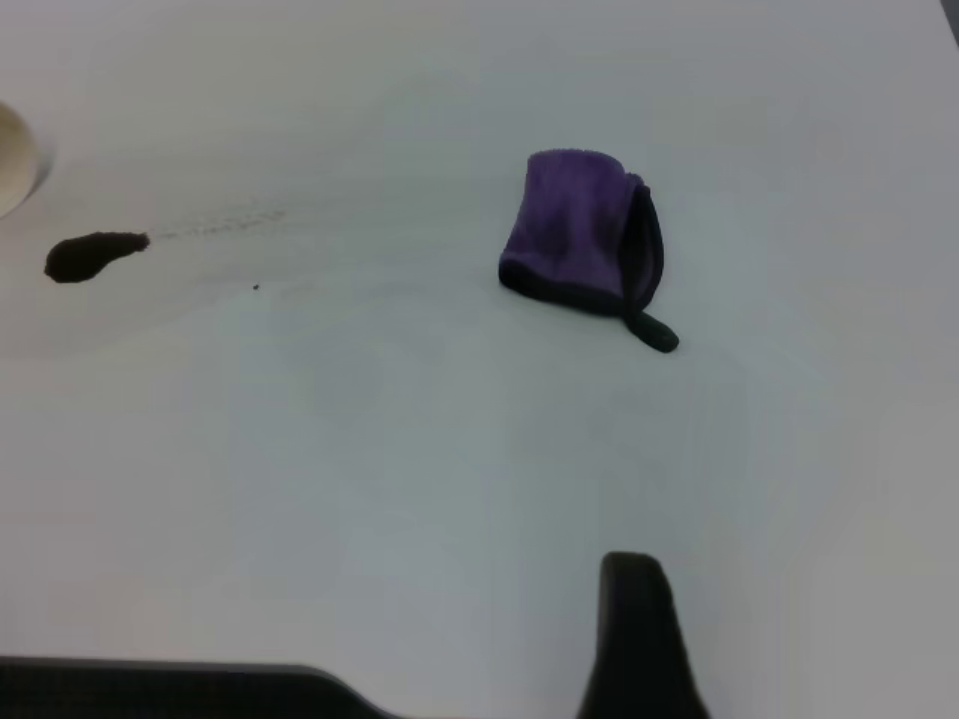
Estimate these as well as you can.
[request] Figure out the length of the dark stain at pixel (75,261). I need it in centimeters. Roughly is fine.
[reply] 7
